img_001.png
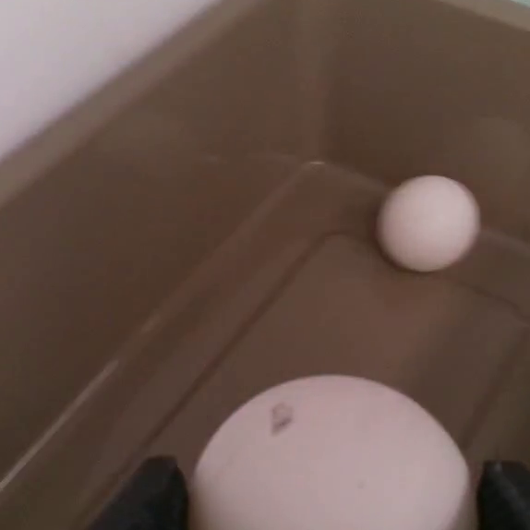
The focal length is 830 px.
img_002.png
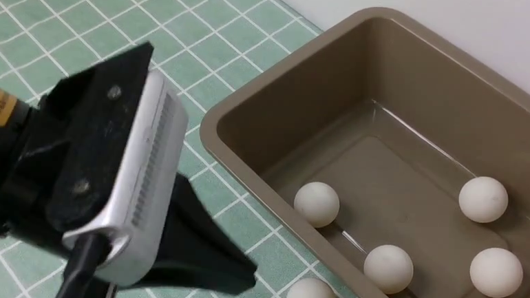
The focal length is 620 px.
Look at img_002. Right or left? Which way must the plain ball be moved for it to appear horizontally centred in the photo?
left
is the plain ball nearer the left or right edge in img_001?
right
